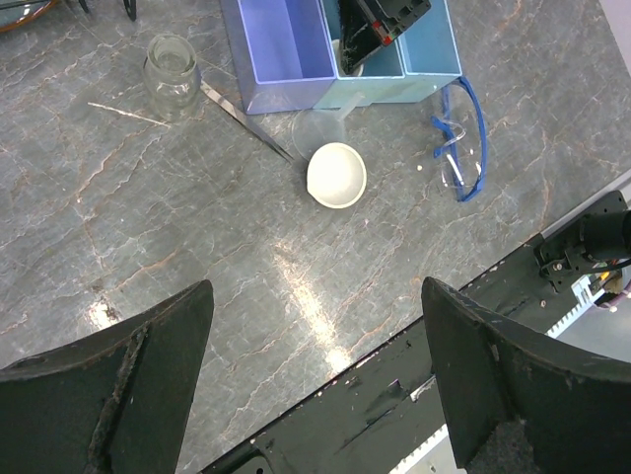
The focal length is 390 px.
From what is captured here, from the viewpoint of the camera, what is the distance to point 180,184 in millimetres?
356

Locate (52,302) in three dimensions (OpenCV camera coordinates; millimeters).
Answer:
(-219, 52, 311)

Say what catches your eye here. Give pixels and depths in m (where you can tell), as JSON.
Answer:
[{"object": "white dome-shaped dish", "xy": [337, 175], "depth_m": 0.396}, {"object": "thin metal spatula", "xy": [246, 119], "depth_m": 0.382}, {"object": "small glass jar", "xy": [171, 76]}]

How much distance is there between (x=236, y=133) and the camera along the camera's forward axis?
14.95 inches

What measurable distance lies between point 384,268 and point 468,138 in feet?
0.68

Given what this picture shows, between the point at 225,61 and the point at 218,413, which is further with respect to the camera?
the point at 225,61

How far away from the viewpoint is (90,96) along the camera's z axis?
33.6 centimetres

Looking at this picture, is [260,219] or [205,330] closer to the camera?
[205,330]

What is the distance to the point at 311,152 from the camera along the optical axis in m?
0.41

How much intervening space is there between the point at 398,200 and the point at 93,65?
327 mm

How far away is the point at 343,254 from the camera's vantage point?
0.41m

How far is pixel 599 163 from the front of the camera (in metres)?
0.58

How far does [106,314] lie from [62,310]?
0.108 feet

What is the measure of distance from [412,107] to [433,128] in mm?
37

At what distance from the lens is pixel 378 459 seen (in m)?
0.40

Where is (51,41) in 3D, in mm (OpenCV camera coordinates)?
(-232, -169, 330)

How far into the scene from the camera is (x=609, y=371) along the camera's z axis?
60 mm

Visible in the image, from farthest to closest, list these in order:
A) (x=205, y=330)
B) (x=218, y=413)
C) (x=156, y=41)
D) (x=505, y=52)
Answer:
(x=505, y=52), (x=218, y=413), (x=156, y=41), (x=205, y=330)
